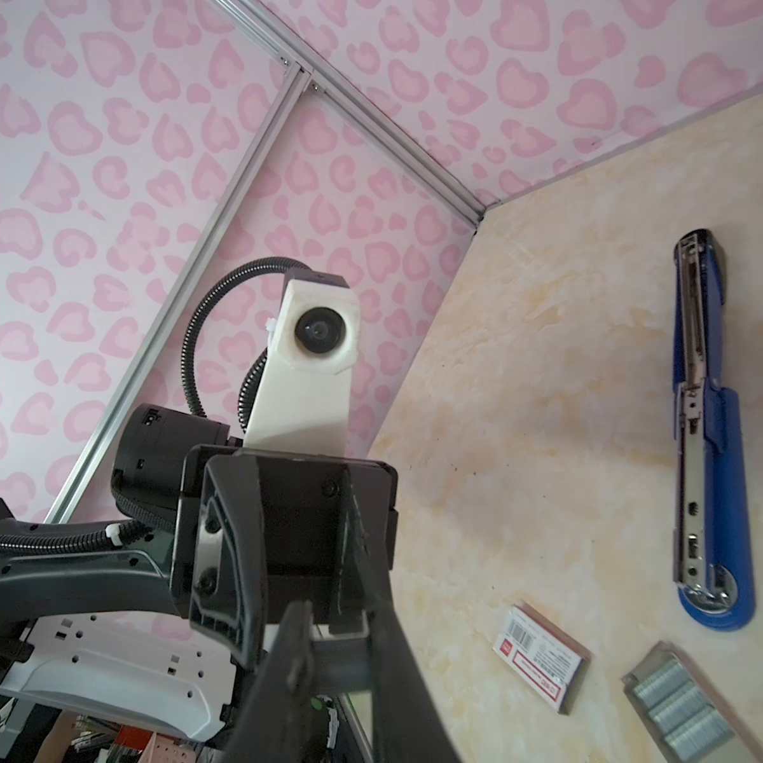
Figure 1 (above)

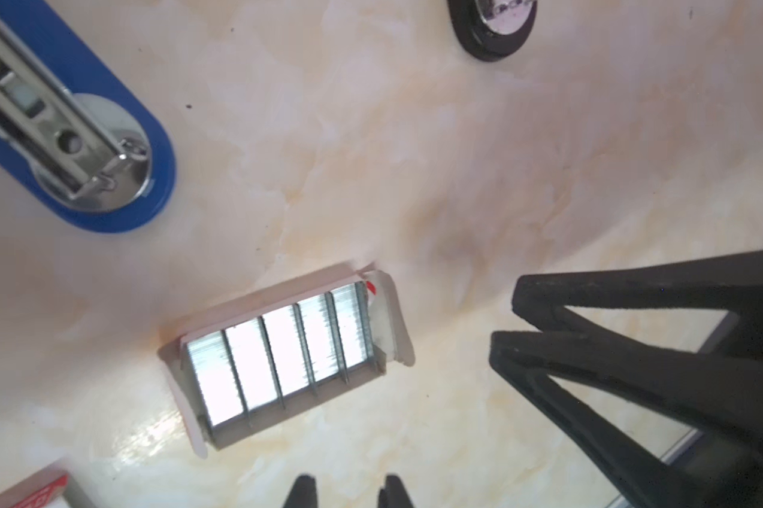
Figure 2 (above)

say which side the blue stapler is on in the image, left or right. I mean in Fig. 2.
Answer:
left
